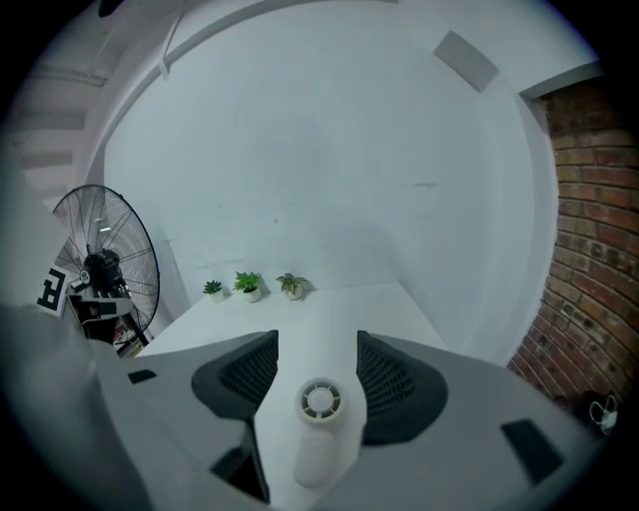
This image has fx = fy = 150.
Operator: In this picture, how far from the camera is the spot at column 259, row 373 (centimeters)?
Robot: 7.0 centimeters
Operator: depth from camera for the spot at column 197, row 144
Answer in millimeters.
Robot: 379 millimeters
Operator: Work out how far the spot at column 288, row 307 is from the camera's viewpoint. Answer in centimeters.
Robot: 42.8 centimeters
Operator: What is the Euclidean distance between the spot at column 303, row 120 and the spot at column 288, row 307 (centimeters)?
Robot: 55.4 centimeters
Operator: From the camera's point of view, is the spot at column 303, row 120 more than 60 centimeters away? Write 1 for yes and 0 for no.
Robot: 0
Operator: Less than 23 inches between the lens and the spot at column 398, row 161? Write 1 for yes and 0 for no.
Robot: 1
